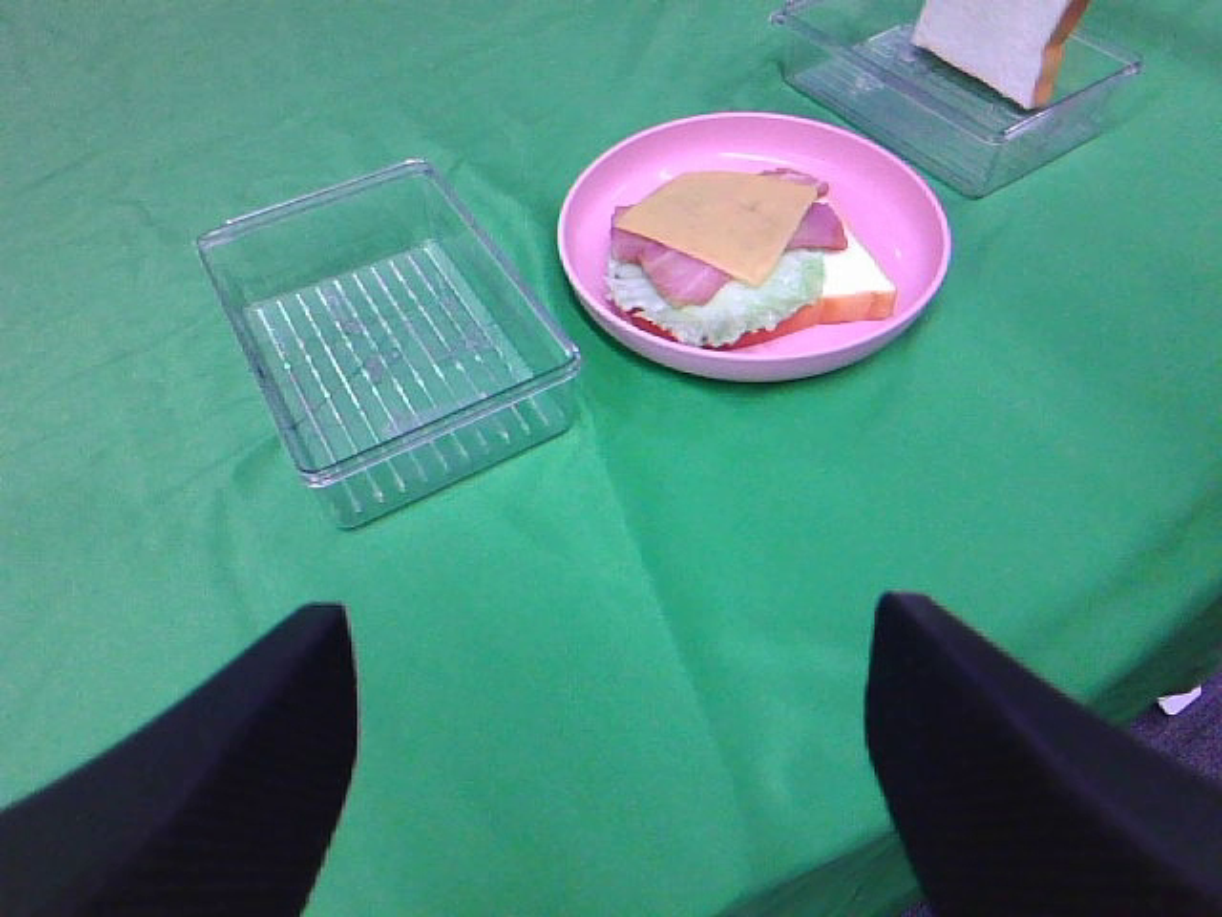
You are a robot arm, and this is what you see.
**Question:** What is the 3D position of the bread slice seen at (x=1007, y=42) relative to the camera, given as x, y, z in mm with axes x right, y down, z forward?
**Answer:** [258, -241, 613]

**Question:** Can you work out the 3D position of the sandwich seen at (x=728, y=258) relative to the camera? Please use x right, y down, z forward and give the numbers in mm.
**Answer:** [61, -80, 475]

